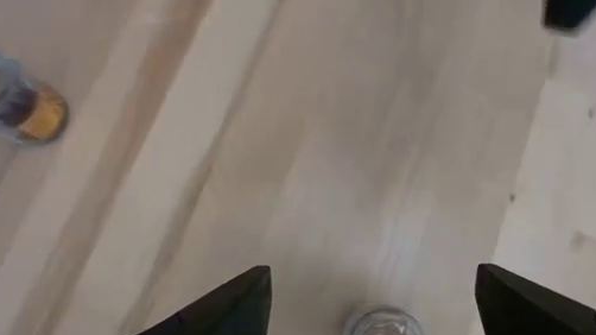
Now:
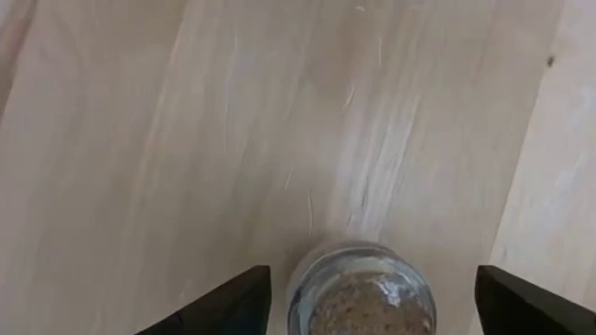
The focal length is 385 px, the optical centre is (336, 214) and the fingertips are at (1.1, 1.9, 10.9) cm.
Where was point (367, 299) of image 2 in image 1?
[388, 334]
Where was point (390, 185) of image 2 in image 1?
[408, 271]
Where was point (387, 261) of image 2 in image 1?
[401, 316]
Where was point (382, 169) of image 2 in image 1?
[403, 261]
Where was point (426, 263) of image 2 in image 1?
[429, 323]
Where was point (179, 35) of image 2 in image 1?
[287, 177]
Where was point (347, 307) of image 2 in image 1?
out of view
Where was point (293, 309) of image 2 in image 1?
out of view
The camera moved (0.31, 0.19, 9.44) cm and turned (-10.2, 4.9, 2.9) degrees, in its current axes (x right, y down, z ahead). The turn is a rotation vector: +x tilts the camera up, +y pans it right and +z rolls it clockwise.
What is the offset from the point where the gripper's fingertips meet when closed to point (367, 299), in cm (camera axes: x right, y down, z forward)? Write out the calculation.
Same point in image 1: (388, 334)
Lens distortion: small
Without the rotation = (388, 334) rotated by (10.2, -4.9, -2.9) degrees = (357, 260)
Disparity in y = 260 − 299 = -39 px
Pixels from centre = 260 − 214 = 46 px
Depth = (focal length × move down − pixels from centre × move ahead) / disparity = (385 × 0.19 − 46 × 9.44) / (-39) = (73.15 − 434.24) / (-39) = -361.09 / (-39) = 9.3 cm
Right of the camera = (x − centre x) × depth / focal length = (367 − 336) × 9.3 / 385 = 0.7 cm
Down from the camera = (y − centre y) × depth / focal length = (299 − 214) × 9.3 / 385 = 2.1 cm
From the fingertips = (right, down, depth) − fingertips = (0.7, 2.1, 9.3) − (1.1, 1.9, 10.9) = (-0.4, 0.2, -1.6) cm
Would the fingertips close on that exact spot? yes
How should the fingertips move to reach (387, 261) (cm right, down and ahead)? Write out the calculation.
Same point in image 1: (401, 316)
Lens distortion: small
Without the rotation = (401, 316) rotated by (10.2, -4.9, -2.9) degrees = (369, 242)
Disparity in y = 242 − 261 = -19 px
Pixels from centre = 242 − 214 = 28 px
Depth = (focal length × move down − pixels from centre × move ahead) / disparity = (385 × 0.19 − 28 × 9.44) / (-19) = (73.15 − 264.32) / (-19) = -191.17 / (-19) = 10.1 cm
Right of the camera = (x − centre x) × depth / focal length = (387 − 336) × 10.1 / 385 = 1.3 cm
Down from the camera = (y − centre y) × depth / focal length = (261 − 214) × 10.1 / 385 = 1.2 cm
From the fingertips = (right, down, depth) − fingertips = (1.3, 1.2, 10.1) − (1.1, 1.9, 10.9) = (0.2, -0.7, -0.8) cm
Would the fingertips close on that exact spot? yes
